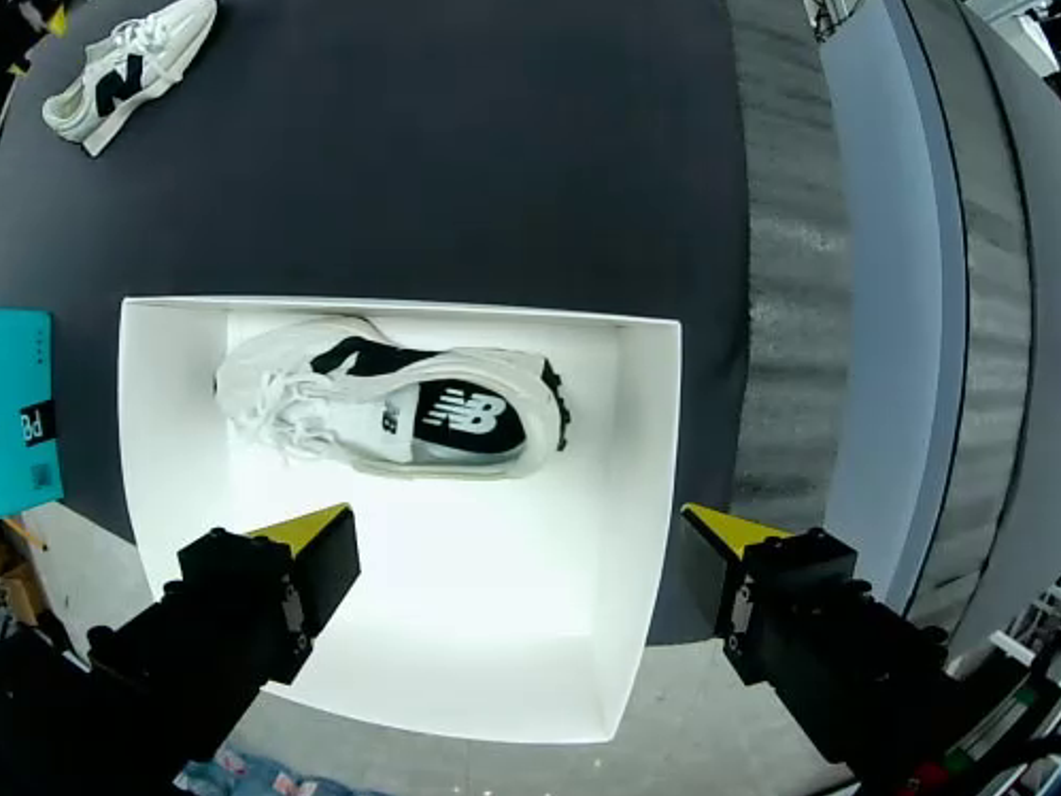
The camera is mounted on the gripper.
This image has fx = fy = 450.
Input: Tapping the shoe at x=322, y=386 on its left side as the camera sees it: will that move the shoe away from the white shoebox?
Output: no
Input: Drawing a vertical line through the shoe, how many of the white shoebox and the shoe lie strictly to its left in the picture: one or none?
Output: none
